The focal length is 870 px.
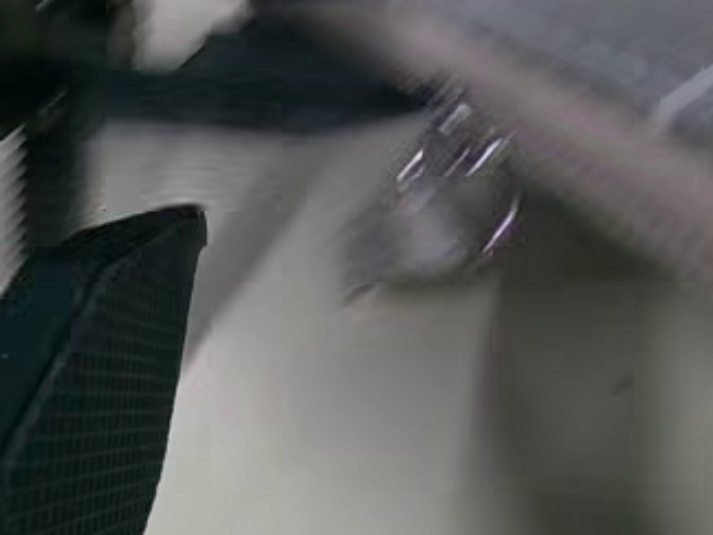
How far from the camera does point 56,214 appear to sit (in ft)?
0.425

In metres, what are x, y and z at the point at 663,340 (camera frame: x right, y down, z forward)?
(0.043, 0.010, 0.120)

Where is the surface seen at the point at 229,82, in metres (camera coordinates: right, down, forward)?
(-0.018, -0.026, 0.120)

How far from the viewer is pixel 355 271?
15.1 centimetres

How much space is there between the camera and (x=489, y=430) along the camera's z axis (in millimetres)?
126

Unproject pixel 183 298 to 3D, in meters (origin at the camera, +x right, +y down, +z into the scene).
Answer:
(-0.018, 0.003, 0.093)

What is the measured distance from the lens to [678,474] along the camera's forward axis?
11.0 cm

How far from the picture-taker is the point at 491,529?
11.7 cm

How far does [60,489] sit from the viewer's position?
0.068 meters

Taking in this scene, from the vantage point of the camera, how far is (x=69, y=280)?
74mm

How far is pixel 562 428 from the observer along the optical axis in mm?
122

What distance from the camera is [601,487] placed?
4.52 inches

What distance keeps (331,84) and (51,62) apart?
0.038 meters
